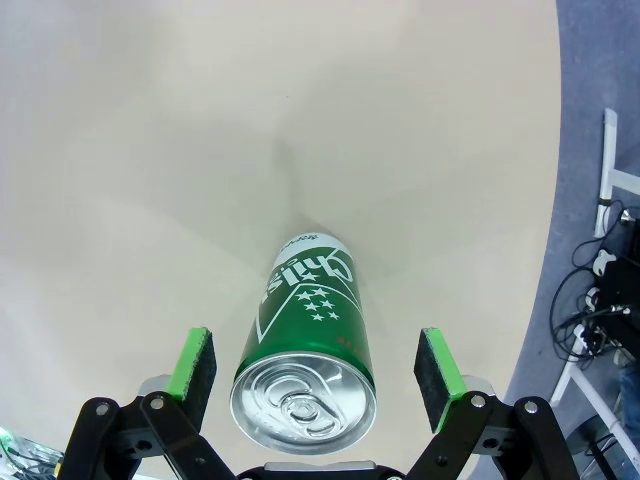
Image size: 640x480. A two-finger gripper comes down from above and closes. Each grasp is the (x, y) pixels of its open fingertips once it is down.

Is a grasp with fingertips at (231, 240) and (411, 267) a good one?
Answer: No

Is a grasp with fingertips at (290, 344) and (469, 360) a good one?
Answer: No

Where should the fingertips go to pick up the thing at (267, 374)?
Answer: [[219, 351], [390, 364]]

